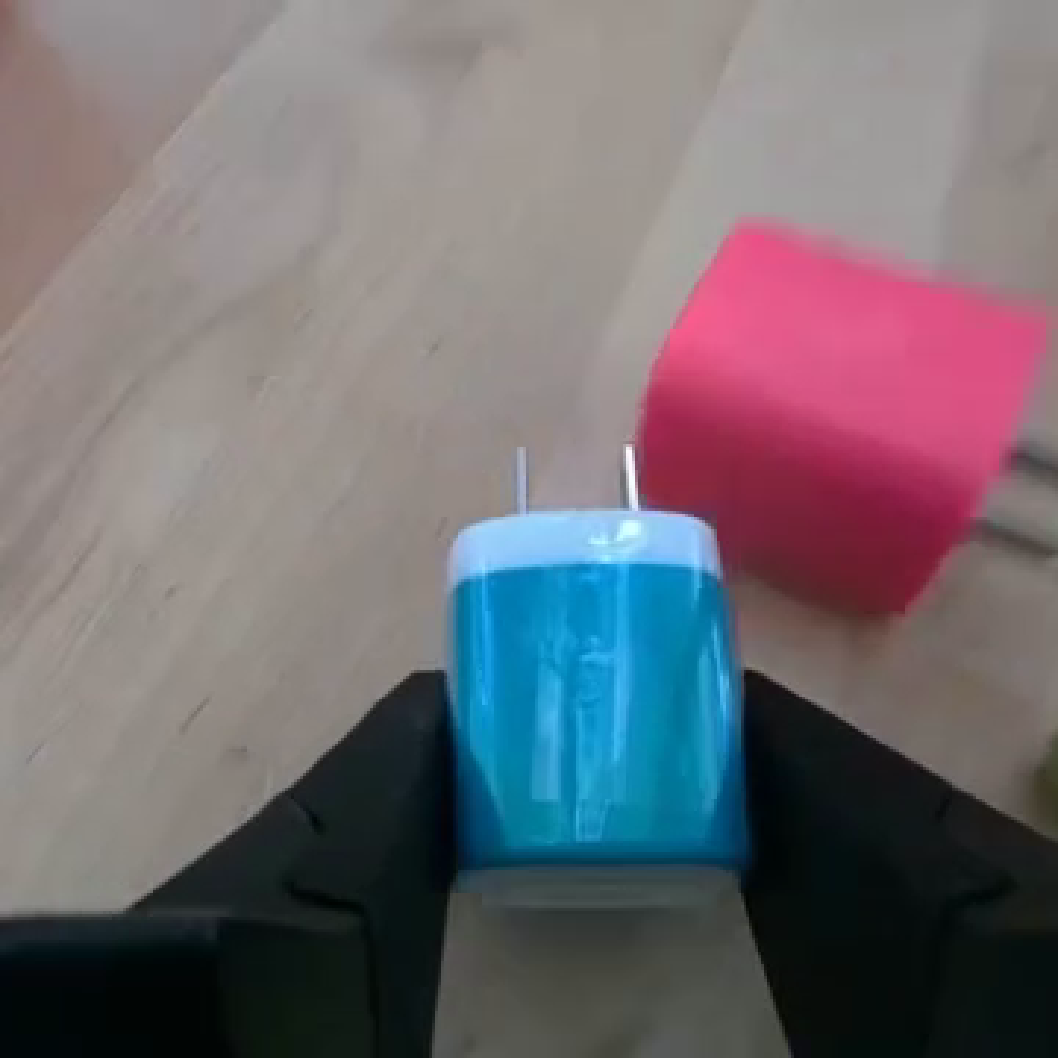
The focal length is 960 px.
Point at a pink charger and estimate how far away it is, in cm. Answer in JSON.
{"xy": [836, 415], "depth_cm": 10.4}
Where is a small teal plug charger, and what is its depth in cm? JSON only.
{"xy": [592, 700], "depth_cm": 8.7}
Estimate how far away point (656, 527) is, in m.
0.092
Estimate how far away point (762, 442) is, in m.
0.107
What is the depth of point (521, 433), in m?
0.143
